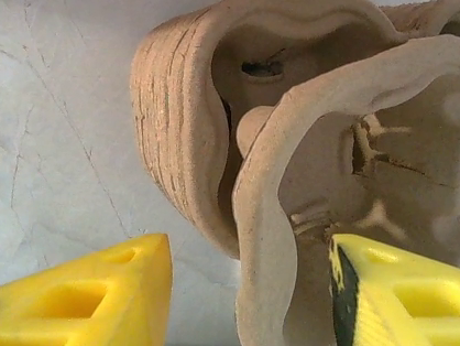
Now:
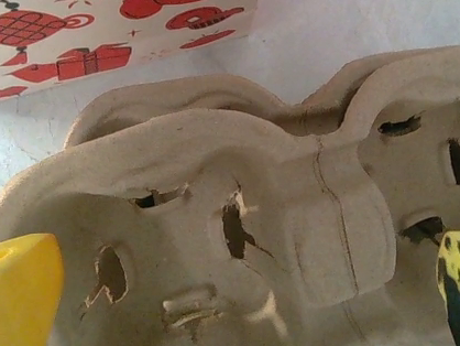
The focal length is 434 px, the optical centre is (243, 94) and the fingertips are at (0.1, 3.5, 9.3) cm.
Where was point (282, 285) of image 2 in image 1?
[422, 198]
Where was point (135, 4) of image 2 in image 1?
out of view
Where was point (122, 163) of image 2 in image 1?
[391, 84]
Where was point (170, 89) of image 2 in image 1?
[306, 1]
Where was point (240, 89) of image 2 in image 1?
[365, 11]
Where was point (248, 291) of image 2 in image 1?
[352, 202]
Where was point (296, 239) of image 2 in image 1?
out of view
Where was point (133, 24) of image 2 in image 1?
out of view
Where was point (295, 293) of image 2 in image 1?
[449, 204]
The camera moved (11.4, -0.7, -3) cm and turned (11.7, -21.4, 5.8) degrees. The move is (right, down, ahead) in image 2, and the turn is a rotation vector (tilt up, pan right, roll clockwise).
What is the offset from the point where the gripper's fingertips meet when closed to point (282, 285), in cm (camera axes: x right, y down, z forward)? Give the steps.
Same point in image 1: (422, 198)
Lens distortion: small
Without the rotation = (422, 198) rotated by (-11.7, 21.4, -5.8) degrees = (710, 311)
Shift in x = 710 - 282 = 428 px
Pixels from centre = 710 - 243 = 467 px
Depth = (focal length * move right - pixels from centre * move ahead) / shift = (434 * 11.4 - 467 * (-3)) / 428 = (4947.6 - (-1401)) / 428 = 6348.6 / 428 = 14.8 cm
Right of the camera = (x - centre x) * depth / focal length = (282 - 243) * 14.8 / 434 = 1.3 cm
Down from the camera = (y - centre y) * depth / focal length = (285 - 94) * 14.8 / 434 = 6.5 cm
Offset = (right, down, depth) - fingertips = (1.3, 6.5, 14.8) - (0.1, 3.5, 9.3) = (1.2, 3.0, 5.5) cm
Would the fingertips close on that exact spot? no
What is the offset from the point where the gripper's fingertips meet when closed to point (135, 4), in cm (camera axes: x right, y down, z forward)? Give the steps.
Same point in image 1: out of view, so can't triangulate
Estimated depth ≈ 21.6 cm
Right of the camera = (x - centre x) * depth / focal length = (135 - 243) * 21.6 / 434 = -5.4 cm
Down from the camera = (y - centre y) * depth / focal length = (4 - 94) * 21.6 / 434 = -4.5 cm
Offset = (right, down, depth) - fingertips = (-5.4, -4.5, 21.6) - (0.1, 3.5, 9.3) = (-5.5, -8.0, 12.3) cm
Would the fingertips close on that exact spot? no
